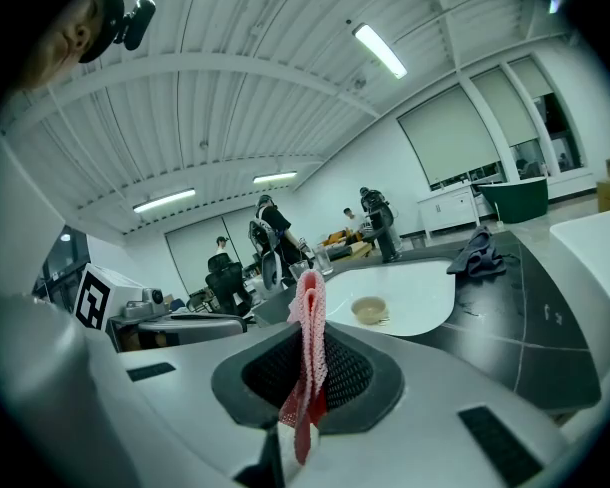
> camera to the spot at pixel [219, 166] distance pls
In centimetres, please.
248.3 centimetres
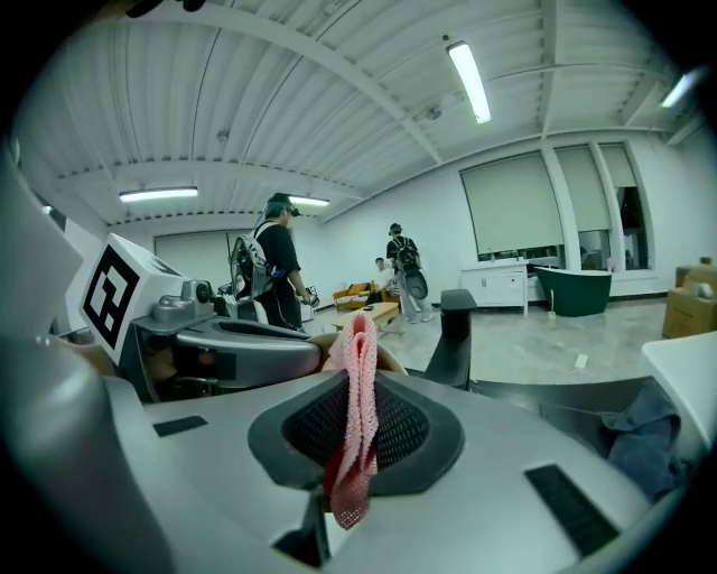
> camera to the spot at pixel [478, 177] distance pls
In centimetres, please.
240.1 centimetres
